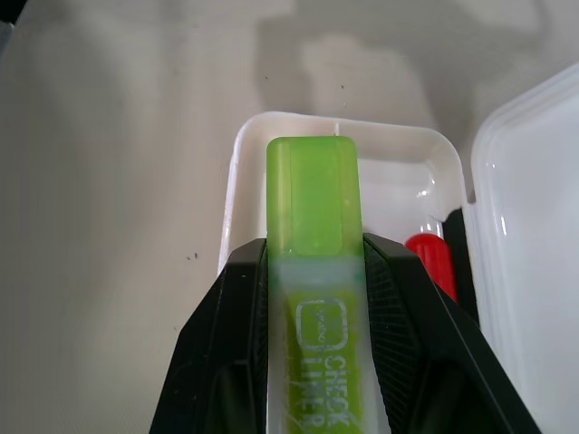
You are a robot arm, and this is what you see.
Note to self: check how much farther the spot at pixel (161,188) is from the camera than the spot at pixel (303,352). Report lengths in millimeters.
63
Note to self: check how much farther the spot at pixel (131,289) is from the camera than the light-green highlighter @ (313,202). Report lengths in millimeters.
39
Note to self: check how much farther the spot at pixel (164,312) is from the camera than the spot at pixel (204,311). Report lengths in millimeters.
59
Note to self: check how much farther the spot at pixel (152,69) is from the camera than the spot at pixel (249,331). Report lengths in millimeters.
97
